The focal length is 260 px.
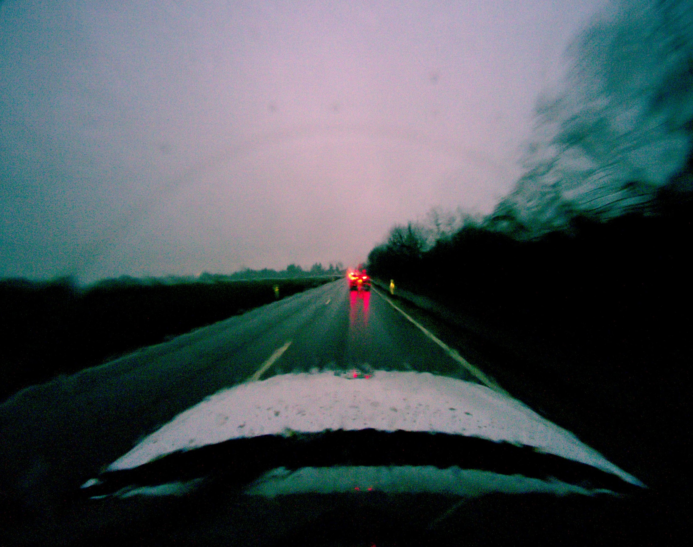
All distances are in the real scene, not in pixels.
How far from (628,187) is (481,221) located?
26.2ft

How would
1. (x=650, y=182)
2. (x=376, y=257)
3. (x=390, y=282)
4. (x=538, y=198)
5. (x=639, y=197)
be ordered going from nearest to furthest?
(x=650, y=182) → (x=639, y=197) → (x=538, y=198) → (x=390, y=282) → (x=376, y=257)

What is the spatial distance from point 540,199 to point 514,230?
6.00ft

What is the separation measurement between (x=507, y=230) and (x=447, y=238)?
27.6 feet

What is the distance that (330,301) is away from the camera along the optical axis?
14811 millimetres

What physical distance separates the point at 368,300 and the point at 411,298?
9965 millimetres

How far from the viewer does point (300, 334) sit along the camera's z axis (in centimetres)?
667

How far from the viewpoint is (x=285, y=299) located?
58.8 ft

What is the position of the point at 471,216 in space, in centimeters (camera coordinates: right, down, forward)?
(1062, -484, 2285)

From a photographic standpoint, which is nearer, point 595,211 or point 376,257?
point 595,211

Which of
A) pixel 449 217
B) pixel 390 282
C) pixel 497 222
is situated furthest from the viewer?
pixel 449 217

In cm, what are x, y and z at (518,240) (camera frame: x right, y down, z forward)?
(950, -175, 1472)

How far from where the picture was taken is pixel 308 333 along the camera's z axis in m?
6.80

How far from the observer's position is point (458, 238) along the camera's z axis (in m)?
23.2

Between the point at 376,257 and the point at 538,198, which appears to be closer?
the point at 538,198

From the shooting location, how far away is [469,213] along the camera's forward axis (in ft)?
75.9

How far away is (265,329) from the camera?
7447 millimetres

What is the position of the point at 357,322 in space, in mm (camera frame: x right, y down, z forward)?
(188, 1549, 8034)

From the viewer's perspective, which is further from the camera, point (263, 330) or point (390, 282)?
point (390, 282)

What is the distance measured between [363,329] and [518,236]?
1253 cm

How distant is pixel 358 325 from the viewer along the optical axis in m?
7.57

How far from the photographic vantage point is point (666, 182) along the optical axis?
8.23 metres

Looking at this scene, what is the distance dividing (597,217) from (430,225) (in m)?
24.8
